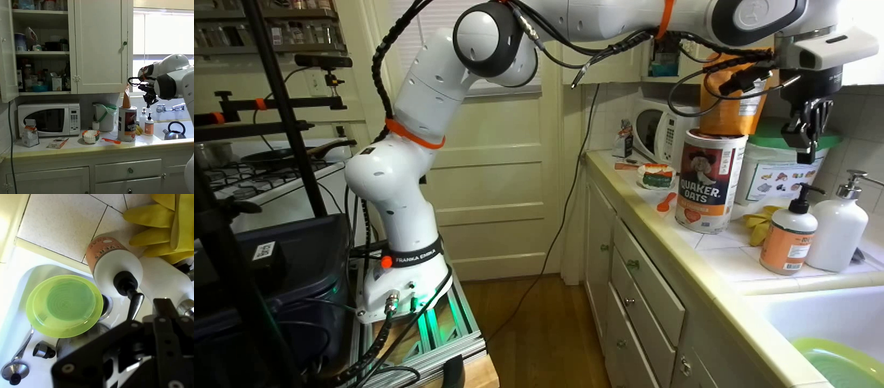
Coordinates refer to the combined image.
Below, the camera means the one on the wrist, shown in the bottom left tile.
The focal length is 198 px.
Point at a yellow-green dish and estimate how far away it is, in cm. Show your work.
Pixel: (64, 305)
Endpoints: (26, 313), (102, 298)
Size in the image = √((102 − 26)² + (313 − 298)²) = 77 px
True size ≈ 18.6 cm
Depth = focal length × true size ÷ size in the image = 198 × 18.6 ÷ 77 = 47.8 cm
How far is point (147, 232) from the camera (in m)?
0.340
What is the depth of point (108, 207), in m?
0.331
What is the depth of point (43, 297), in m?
0.486
